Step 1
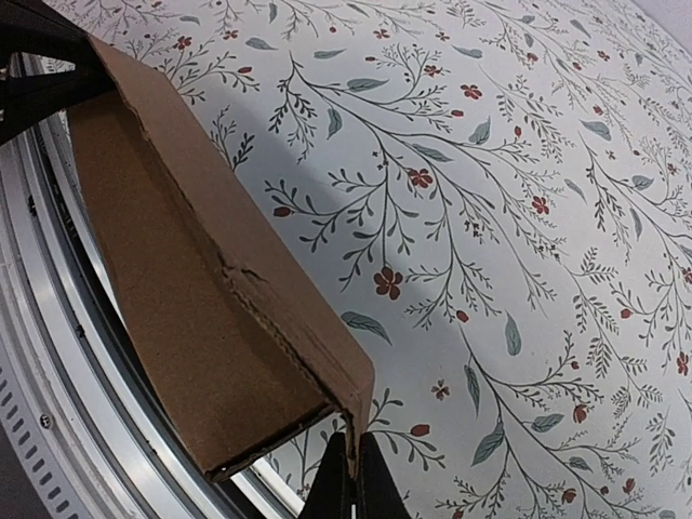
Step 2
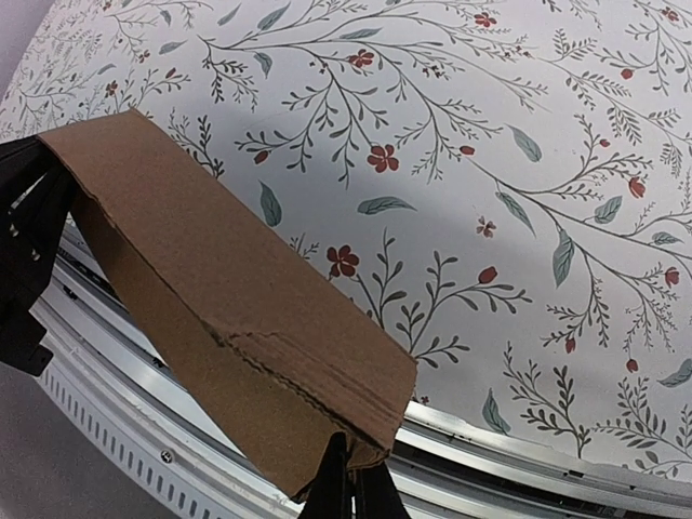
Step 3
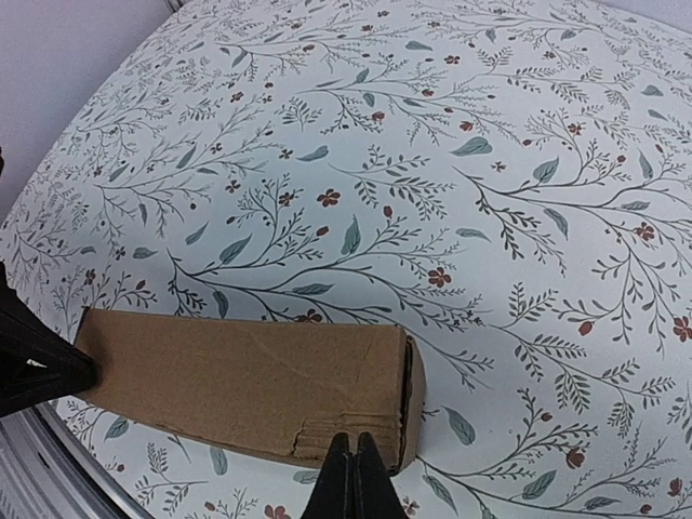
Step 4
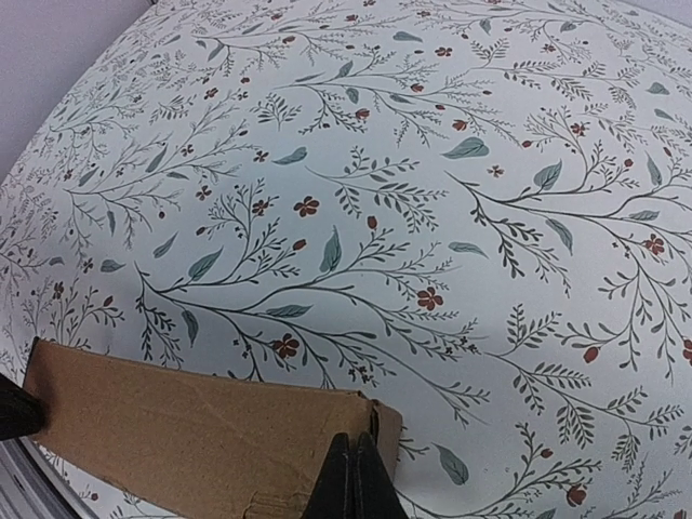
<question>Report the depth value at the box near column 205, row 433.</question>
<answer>approximately 10.8 centimetres</answer>
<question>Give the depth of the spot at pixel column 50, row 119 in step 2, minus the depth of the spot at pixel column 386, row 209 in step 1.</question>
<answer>8.0 centimetres</answer>
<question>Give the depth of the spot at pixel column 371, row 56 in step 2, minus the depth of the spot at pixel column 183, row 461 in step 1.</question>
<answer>3.3 centimetres</answer>
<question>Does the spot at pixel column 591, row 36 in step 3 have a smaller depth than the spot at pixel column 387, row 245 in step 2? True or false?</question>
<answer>false</answer>
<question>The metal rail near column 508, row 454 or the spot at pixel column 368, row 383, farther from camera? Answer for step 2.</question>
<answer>the metal rail near column 508, row 454</answer>
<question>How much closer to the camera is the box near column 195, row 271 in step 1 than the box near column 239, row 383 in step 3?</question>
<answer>2.7 centimetres</answer>
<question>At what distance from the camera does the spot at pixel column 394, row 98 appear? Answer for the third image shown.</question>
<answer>approximately 31.5 centimetres</answer>
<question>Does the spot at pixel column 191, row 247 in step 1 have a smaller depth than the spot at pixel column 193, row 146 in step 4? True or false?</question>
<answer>true</answer>
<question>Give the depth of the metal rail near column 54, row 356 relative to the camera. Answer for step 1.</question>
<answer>approximately 19.3 centimetres</answer>
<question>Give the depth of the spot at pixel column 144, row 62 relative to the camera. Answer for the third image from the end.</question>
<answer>approximately 27.0 centimetres</answer>
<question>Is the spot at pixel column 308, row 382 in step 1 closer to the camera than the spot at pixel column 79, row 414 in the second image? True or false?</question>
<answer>true</answer>
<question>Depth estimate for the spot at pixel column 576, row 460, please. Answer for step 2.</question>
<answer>approximately 16.0 centimetres</answer>
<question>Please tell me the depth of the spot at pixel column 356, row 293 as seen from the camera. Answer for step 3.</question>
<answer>approximately 24.0 centimetres</answer>
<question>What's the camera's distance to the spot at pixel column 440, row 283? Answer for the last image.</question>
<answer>approximately 21.0 centimetres</answer>
